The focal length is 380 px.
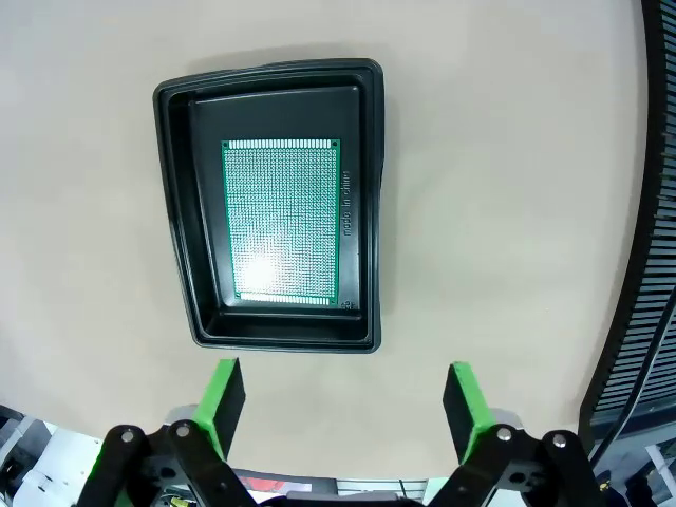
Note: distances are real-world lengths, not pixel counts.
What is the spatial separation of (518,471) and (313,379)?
242 millimetres

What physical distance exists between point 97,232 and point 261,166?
0.523 ft

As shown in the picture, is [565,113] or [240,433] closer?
[565,113]

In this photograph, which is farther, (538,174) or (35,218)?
(35,218)

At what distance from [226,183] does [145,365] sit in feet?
0.672

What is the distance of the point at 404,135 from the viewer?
230mm

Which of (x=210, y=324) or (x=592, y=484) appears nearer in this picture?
(x=592, y=484)

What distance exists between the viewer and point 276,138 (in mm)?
236

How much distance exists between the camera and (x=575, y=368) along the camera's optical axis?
11.48 inches

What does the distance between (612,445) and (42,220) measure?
584mm

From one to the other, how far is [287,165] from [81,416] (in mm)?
416

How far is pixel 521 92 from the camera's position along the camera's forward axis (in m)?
0.210

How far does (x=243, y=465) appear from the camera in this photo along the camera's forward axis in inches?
14.67

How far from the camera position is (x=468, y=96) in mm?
216

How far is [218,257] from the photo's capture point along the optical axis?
0.896 ft

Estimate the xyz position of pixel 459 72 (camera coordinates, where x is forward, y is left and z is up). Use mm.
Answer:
(210, -78, 122)

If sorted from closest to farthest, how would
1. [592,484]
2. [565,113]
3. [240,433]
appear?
[592,484] → [565,113] → [240,433]

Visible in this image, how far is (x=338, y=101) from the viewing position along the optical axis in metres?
0.223

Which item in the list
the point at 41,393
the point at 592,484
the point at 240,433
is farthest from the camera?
the point at 41,393

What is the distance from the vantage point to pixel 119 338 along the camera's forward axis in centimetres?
31.6

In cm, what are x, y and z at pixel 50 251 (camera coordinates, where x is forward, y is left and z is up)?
(28.6, 27.3, 1.2)

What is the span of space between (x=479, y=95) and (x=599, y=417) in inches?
12.34

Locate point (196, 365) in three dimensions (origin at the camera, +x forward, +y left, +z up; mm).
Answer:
(319, 127, -92)
